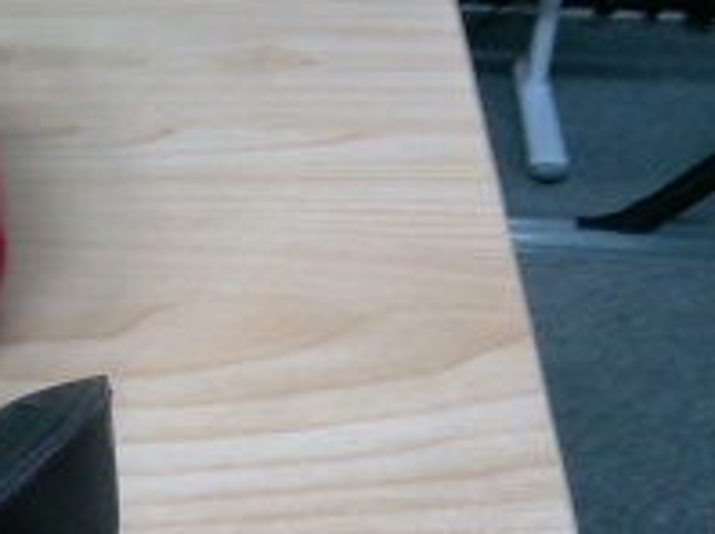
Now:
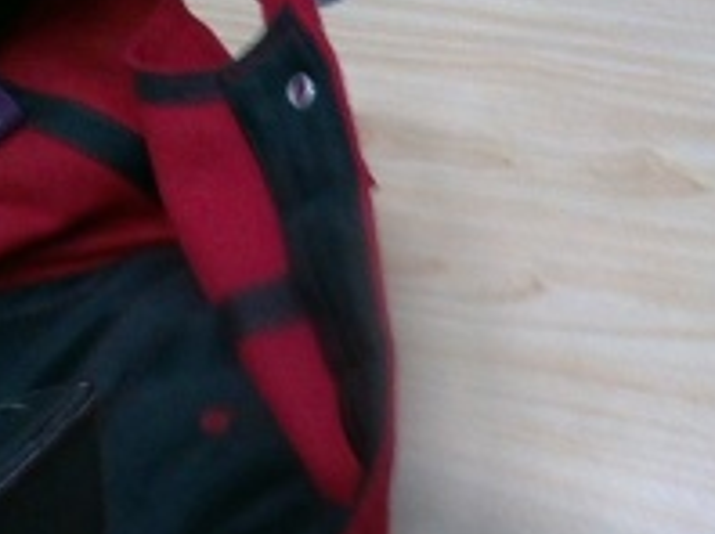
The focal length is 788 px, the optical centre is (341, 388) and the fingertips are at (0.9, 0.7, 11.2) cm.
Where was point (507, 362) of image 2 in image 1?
[138, 179]
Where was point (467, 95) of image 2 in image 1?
[104, 28]
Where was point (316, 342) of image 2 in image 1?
out of view
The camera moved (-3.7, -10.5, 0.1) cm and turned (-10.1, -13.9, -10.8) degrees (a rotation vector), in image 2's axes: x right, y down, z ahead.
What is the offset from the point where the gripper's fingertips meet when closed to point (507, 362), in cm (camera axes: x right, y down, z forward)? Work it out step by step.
Match in image 1: (138, 179)
Lens distortion: small
Corrected for the turn = (138, 179) rotated by (10.1, 13.9, 10.8) degrees = (383, 11)
Parallax in y = 11 - 362 = -351 px
Pixels from centre = 11 - 388 = -377 px
Depth = (focal length * move down - pixels from centre * move ahead) / parallax = (788 * (-10.5) - (-377) * 0.1) / (-351) = (-8274 - (-37.7)) / (-351) = -8236.3 / (-351) = 23.5 cm
Right of the camera = (x - centre x) * depth / focal length = (507 - 341) * 23.5 / 788 = 5.0 cm
Down from the camera = (y - centre y) * depth / focal length = (362 - 388) * 23.5 / 788 = -0.8 cm
Offset = (right, down, depth) - fingertips = (5.0, -0.8, 23.5) - (0.9, 0.7, 11.2) = (4.1, -1.5, 12.3) cm
Between the fingers? no
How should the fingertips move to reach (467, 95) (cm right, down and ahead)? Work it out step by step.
Match in image 1: (104, 28)
Lens distortion: small
Corrected for the turn = (104, 28) rotated by (10.1, 13.9, 10.8) degrees = (376, -164)
Parallax in y = -164 - 95 = -259 px
Pixels from centre = -164 - 388 = -552 px
Depth = (focal length * move down - pixels from centre * move ahead) / parallax = (788 * (-10.5) - (-552) * 0.1) / (-259) = (-8274 - (-55.2)) / (-259) = -8218.8 / (-259) = 31.7 cm
Right of the camera = (x - centre x) * depth / focal length = (467 - 341) * 31.7 / 788 = 5.1 cm
Down from the camera = (y - centre y) * depth / focal length = (95 - 388) * 31.7 / 788 = -11.8 cm
Offset = (right, down, depth) - fingertips = (5.1, -11.8, 31.7) - (0.9, 0.7, 11.2) = (4.2, -12.5, 20.5) cm
Between the fingers? no
